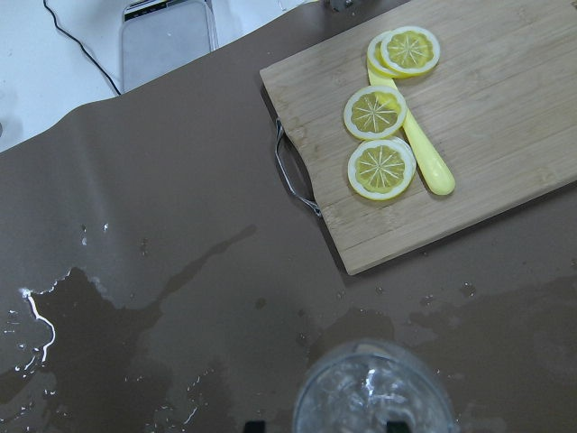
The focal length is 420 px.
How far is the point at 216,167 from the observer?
440mm

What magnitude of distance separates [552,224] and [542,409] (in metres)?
0.149

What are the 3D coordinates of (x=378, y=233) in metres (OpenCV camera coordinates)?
(0.078, 0.016, 0.367)

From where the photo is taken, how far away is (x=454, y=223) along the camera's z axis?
35.7cm

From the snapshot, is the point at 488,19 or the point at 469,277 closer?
the point at 469,277

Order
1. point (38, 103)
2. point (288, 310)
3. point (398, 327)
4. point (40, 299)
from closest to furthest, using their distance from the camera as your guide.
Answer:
1. point (398, 327)
2. point (288, 310)
3. point (40, 299)
4. point (38, 103)

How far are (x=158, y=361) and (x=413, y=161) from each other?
11.72 inches

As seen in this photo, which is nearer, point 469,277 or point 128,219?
point 469,277

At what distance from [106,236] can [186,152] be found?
0.122m

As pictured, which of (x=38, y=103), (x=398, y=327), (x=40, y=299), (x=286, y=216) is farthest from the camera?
(x=38, y=103)

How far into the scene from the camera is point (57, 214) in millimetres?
463

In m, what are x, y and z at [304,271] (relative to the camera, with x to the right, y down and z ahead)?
(0.014, 0.052, 0.385)

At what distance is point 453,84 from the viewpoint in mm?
396

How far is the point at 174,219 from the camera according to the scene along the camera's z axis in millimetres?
431

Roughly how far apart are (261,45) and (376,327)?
1.086 feet

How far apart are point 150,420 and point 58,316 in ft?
0.481

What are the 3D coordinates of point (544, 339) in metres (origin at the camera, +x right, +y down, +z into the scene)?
(0.201, 0.098, 0.329)

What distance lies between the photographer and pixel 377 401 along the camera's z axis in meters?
0.168

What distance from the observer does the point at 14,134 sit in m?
0.658

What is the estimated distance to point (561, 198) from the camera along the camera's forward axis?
1.179 feet

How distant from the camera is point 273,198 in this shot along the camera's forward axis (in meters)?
0.415

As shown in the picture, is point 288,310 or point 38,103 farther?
point 38,103

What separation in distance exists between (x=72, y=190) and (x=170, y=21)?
12.07 inches
